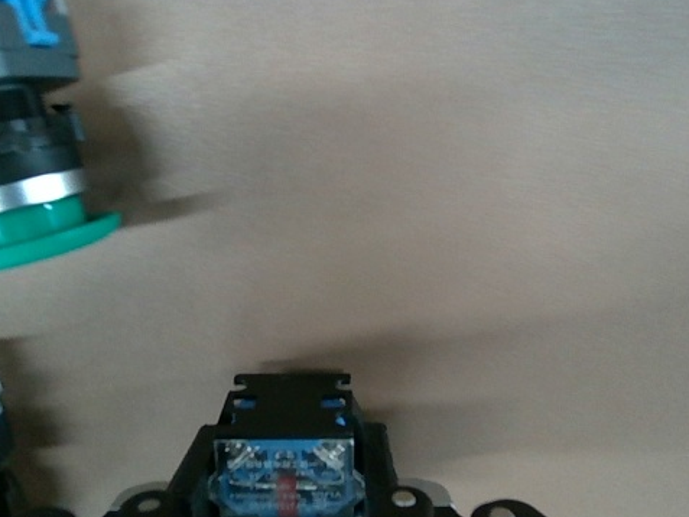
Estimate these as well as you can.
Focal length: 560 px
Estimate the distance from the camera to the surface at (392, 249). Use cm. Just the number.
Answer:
14.5
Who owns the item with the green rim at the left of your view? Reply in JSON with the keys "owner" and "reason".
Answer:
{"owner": null, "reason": "The photo doesn't show who owns it, so I can't tell."}
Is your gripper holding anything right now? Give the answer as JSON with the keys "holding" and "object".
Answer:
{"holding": false, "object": null}
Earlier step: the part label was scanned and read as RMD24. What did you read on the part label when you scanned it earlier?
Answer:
It read RMD24.
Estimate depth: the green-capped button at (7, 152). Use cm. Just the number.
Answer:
11.9
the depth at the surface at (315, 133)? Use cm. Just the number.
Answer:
13.6
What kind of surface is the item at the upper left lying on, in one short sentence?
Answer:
It is lying on a plain beige surface.
